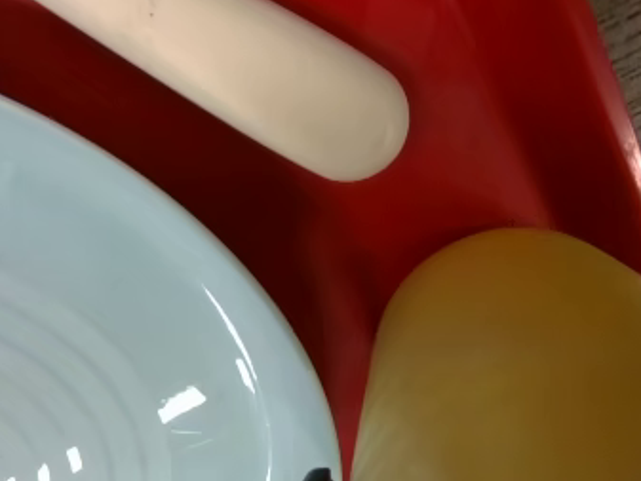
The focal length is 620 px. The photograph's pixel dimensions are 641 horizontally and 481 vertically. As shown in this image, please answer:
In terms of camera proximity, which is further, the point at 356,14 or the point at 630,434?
the point at 356,14

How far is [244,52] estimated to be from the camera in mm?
104

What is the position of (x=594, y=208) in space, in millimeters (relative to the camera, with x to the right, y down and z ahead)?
(56, -7, 123)

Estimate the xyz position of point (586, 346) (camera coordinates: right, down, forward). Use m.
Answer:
(0.034, 0.013, 0.075)

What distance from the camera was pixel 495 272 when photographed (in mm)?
107

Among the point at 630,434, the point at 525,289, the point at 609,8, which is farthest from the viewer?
the point at 609,8

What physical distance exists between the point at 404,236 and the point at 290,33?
47mm

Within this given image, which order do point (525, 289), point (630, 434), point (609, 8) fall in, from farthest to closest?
point (609, 8)
point (525, 289)
point (630, 434)

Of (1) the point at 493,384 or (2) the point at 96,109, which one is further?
(2) the point at 96,109

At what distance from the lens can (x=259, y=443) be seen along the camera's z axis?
0.130 metres

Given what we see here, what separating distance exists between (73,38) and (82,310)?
48 mm

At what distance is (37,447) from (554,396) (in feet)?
0.359

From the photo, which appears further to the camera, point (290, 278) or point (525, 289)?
point (290, 278)

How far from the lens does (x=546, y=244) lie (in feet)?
0.389

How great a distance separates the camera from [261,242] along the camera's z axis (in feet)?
0.409

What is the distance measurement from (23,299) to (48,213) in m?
0.020

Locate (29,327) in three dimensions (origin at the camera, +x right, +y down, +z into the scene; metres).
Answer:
(-0.055, 0.017, 0.119)

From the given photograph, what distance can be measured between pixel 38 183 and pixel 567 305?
0.086 m

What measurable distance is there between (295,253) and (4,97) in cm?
5.7

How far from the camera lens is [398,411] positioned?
84 millimetres

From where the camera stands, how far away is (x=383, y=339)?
120 mm

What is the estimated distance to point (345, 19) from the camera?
11.0cm

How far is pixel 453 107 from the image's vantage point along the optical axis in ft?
0.389
